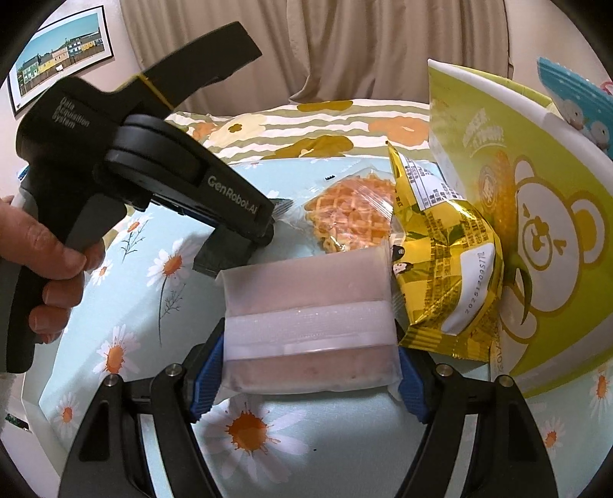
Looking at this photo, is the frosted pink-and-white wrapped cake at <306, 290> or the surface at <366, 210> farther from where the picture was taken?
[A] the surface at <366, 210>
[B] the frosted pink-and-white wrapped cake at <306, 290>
A

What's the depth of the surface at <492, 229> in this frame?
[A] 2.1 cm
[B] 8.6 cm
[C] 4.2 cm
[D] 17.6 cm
B

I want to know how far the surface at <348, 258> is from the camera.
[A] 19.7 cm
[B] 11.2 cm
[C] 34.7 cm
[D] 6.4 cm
B

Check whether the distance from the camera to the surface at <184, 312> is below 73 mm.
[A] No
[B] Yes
A

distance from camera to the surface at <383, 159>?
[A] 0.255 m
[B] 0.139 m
A

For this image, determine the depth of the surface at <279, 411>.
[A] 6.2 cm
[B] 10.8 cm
B

